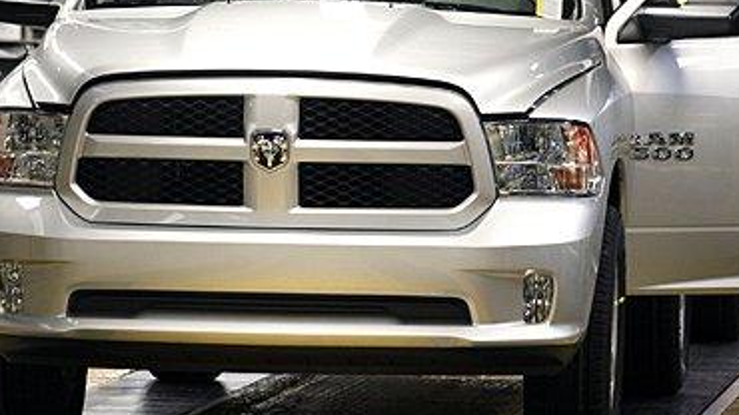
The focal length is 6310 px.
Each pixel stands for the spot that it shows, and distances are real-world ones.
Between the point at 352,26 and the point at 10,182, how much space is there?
120 cm

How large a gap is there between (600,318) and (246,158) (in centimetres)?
148

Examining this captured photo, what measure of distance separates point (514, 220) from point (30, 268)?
1483 mm

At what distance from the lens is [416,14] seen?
66.6ft

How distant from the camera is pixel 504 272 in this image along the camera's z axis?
732 inches

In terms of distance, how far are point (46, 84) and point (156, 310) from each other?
885 mm

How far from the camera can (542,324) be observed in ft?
61.7

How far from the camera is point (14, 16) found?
21.5 m

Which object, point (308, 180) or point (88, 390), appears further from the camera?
point (88, 390)

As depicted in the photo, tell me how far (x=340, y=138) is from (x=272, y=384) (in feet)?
18.3

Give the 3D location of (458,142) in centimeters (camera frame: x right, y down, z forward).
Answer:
(26, -19, 1878)

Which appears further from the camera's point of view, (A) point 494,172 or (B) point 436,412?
(B) point 436,412

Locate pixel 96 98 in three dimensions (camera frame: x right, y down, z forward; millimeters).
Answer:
(-822, -328, 19039)

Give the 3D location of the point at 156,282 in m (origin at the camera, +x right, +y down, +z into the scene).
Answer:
(-0.63, 0.22, 18.71)

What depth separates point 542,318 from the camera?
61.6ft

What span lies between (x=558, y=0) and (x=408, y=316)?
2.90 meters

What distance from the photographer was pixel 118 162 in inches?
750

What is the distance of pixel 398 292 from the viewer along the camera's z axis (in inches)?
730

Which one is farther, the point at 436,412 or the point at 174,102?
the point at 436,412

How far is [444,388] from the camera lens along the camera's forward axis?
2422cm

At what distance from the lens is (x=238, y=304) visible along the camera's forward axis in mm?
18756
